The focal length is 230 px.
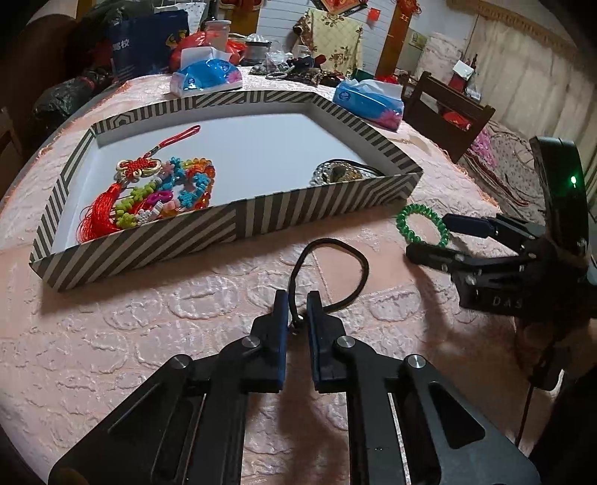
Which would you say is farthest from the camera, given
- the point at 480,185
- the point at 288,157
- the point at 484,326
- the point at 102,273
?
the point at 480,185

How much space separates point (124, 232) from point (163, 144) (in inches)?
6.62

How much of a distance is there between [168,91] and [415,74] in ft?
12.173

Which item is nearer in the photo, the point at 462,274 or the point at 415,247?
the point at 462,274

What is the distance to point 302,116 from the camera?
1.045ft

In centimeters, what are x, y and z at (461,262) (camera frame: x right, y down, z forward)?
(11.2, 1.2, 12.5)

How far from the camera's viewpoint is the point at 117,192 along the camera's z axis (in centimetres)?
15.6

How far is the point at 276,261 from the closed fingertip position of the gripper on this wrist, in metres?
0.034

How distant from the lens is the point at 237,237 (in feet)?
0.499

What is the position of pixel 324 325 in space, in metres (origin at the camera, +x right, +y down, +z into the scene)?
(0.013, 0.035, 0.095)

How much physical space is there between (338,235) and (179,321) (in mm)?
126

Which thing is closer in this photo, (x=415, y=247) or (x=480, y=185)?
(x=415, y=247)

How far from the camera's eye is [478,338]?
0.133 metres

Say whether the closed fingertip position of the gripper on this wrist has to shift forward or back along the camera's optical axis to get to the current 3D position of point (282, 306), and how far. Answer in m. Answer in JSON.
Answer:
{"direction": "back", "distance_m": 0.022}

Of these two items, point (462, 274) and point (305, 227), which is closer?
point (462, 274)

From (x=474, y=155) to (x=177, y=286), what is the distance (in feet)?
9.277

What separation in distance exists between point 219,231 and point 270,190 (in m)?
0.071

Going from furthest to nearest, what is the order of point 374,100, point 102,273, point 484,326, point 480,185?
1. point 480,185
2. point 374,100
3. point 484,326
4. point 102,273

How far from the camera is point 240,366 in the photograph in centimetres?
6.8

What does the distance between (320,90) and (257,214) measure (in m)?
0.534

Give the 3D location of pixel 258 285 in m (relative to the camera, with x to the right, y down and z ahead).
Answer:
(-0.022, 0.025, 0.138)

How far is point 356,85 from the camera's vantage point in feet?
1.200

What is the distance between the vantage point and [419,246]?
0.162 metres

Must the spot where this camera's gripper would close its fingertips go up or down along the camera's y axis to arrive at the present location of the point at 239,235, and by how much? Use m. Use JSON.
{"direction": "up", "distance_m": 0.041}

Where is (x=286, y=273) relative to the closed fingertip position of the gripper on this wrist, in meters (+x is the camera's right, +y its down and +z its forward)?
(-0.006, -0.017, 0.016)

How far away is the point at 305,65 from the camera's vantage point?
518 mm

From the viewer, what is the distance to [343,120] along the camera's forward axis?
0.914 ft
